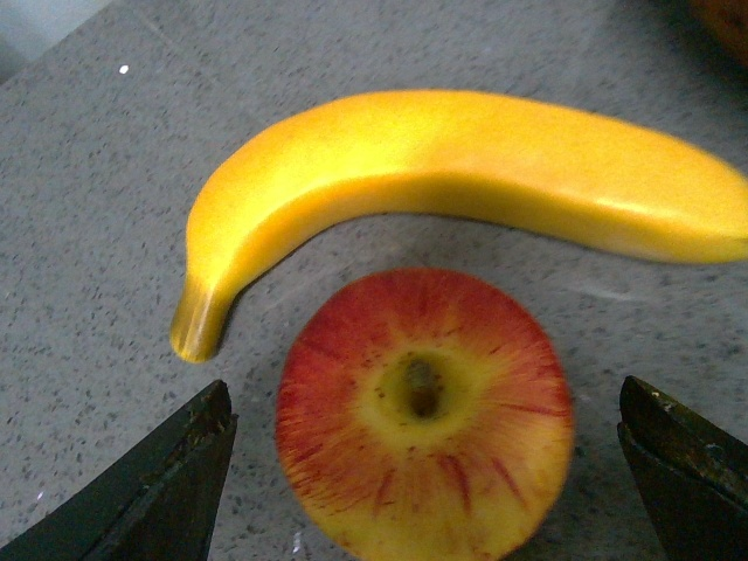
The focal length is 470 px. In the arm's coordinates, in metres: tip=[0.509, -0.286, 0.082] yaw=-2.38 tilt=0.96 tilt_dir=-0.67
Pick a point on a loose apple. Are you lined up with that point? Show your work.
Loose apple: pixel (423, 409)
Spot straight below the gripper: (414, 385)
Gap right in the image ≈ 0.002 m
Gap up in the image ≈ -0.006 m
Image right, in the arm's axes = (cos(yaw), sin(yaw)) = (cos(-2.38), sin(-2.38)) = (-0.724, -0.690)
Image up, in the arm's axes = (-sin(yaw), cos(yaw)) = (0.690, -0.724)
Move = gap right · image right + gap up · image up = 0.002 · (-0.724, -0.690) + (-0.006) · (0.690, -0.724) = (-0.006, 0.003) m
Target = tip + move = (0.509, -0.286) + (-0.006, 0.003) = (0.503, -0.283) m
Distance to move = √((-0.006)² + 0.003²) = 0.007 m
Lined up (within 0.02 m)? 0.007 < 0.02, so yes
